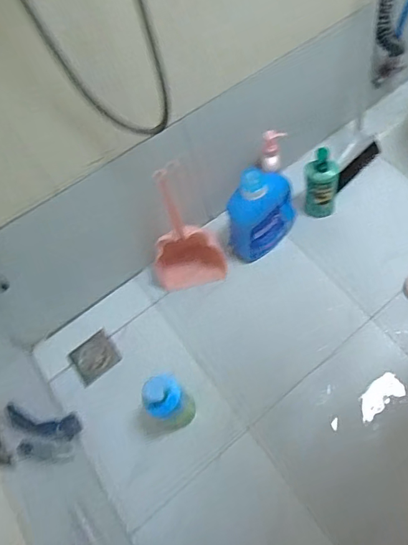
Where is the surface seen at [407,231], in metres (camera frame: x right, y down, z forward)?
(0.605, -0.129, 1.294)

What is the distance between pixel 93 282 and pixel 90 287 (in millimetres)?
16

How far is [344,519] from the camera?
1080 millimetres

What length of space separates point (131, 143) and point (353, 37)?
70.5cm

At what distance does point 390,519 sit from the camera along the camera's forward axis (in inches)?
41.92

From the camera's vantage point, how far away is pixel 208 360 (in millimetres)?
1252

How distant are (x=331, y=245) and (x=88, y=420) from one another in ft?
2.511

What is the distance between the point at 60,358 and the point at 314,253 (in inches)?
29.03

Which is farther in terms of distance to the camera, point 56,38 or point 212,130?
point 212,130

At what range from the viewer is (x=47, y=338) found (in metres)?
1.334

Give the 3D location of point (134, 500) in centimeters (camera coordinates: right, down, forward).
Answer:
(-13.8, 48.2, 111.1)

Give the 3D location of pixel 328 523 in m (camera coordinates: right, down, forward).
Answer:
(0.285, 0.541, 1.079)

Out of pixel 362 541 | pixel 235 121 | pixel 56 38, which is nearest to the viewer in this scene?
pixel 56 38

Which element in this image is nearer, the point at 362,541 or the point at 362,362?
the point at 362,541

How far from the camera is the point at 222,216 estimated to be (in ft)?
4.496

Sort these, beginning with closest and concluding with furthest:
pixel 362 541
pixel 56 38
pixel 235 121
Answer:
pixel 56 38, pixel 362 541, pixel 235 121

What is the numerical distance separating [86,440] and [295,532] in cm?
51.7

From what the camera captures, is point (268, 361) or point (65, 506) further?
point (268, 361)

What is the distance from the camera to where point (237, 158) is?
4.245 feet

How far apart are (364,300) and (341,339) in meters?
0.123

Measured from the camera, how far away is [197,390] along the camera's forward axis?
1.228m

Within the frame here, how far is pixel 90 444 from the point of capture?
1.163 metres

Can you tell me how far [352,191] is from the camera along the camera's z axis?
136.6 centimetres
